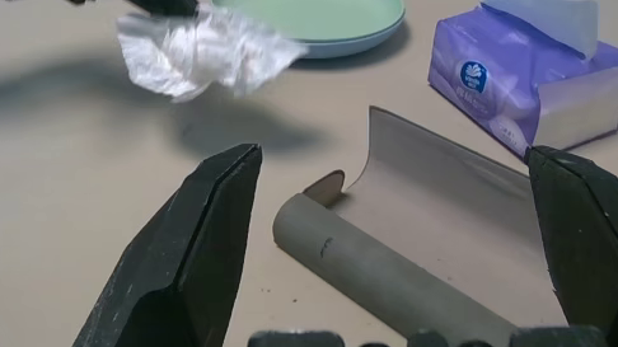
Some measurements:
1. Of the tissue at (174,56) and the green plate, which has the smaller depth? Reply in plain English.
the tissue
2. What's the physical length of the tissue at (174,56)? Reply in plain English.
10.3 centimetres, roughly.
